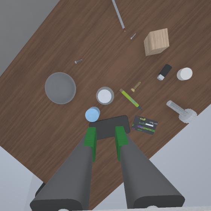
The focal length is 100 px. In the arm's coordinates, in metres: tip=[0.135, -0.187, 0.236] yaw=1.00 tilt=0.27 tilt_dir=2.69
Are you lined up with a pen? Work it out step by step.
Pen: at (129, 98)
Spot straight below the gripper: (107, 105)
Offset right in the image ≈ 0.079 m
Offset up in the image ≈ 0.025 m
Image right, in the arm's axes = (cos(yaw), sin(yaw)) = (cos(1.00), sin(1.00)) = (0.540, 0.841)
Image up, in the arm's axes = (-sin(yaw), cos(yaw)) = (-0.841, 0.540)
Move = offset right × image right + offset up × image up = 0.079 × (0.540, 0.841) + 0.025 × (-0.841, 0.540) = (0.022, 0.080) m
Target = tip + move = (0.135, -0.187) + (0.022, 0.080) = (0.157, -0.107) m
Distance to move = √(0.022² + 0.080²) = 0.083 m
Lined up (within 0.02 m)? 0.083 ≥ 0.02, so no
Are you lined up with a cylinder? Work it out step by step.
Cylinder: at (92, 114)
Spot straight below the gripper: (107, 105)
Offset right in the image ≈ -0.046 m
Offset up in the image ≈ -0.020 m
Image right, in the arm's axes = (cos(yaw), sin(yaw)) = (cos(1.00), sin(1.00)) = (0.540, 0.841)
Image up, in the arm's axes = (-sin(yaw), cos(yaw)) = (-0.841, 0.540)
Move = offset right × image right + offset up × image up = -0.046 × (0.540, 0.841) + (-0.020) × (-0.841, 0.540) = (-0.008, -0.049) m
Target = tip + move = (0.135, -0.187) + (-0.008, -0.049) = (0.127, -0.236) m
Distance to move = √((-0.008)² + (-0.049)²) = 0.050 m
Lined up (within 0.02 m)? 0.050 ≥ 0.02, so no
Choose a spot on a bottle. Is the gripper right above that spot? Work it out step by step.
Bottle: at (105, 95)
Spot straight below the gripper: (107, 105)
Offset right in the image ≈ -0.002 m
Offset up in the image ≈ 0.039 m
Image right, in the arm's axes = (cos(yaw), sin(yaw)) = (cos(1.00), sin(1.00)) = (0.540, 0.841)
Image up, in the arm's axes = (-sin(yaw), cos(yaw)) = (-0.841, 0.540)
Move = offset right × image right + offset up × image up = -0.002 × (0.540, 0.841) + 0.039 × (-0.841, 0.540) = (-0.034, 0.019) m
Target = tip + move = (0.135, -0.187) + (-0.034, 0.019) = (0.101, -0.168) m
Distance to move = √((-0.034)² + 0.019²) = 0.039 m
Lined up (within 0.02 m)? 0.039 ≥ 0.02, so no
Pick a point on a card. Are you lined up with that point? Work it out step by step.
Card: at (144, 125)
Spot straight below the gripper: (107, 105)
Offset right in the image ≈ 0.135 m
Offset up in the image ≈ -0.076 m
Image right, in the arm's axes = (cos(yaw), sin(yaw)) = (cos(1.00), sin(1.00)) = (0.540, 0.841)
Image up, in the arm's axes = (-sin(yaw), cos(yaw)) = (-0.841, 0.540)
Move = offset right × image right + offset up × image up = 0.135 × (0.540, 0.841) + (-0.076) × (-0.841, 0.540) = (0.137, 0.072) m
Target = tip + move = (0.135, -0.187) + (0.137, 0.072) = (0.272, -0.115) m
Distance to move = √(0.137² + 0.072²) = 0.155 m
Lined up (within 0.02 m)? 0.155 ≥ 0.02, so no
